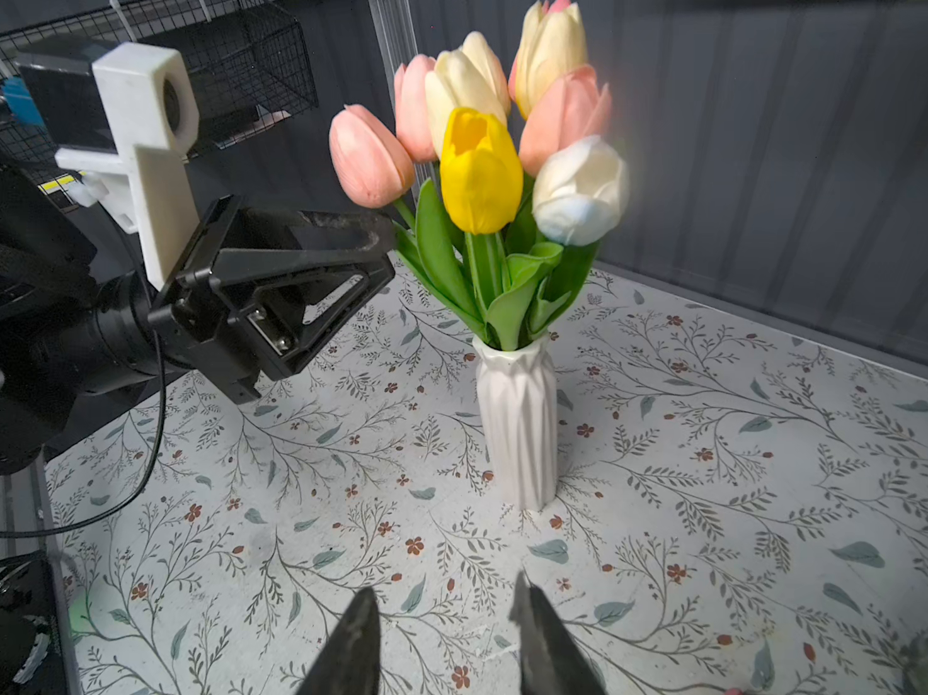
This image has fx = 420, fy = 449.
Please estimate the fingertips' distance from the white vase at pixel (x=516, y=376).
20.1cm

would 40cm of forward travel leave the gripper short of the pink tulip at pixel (x=373, y=163)
no

To grab the pink tulip at pixel (x=373, y=163), do I steer left or right?
left

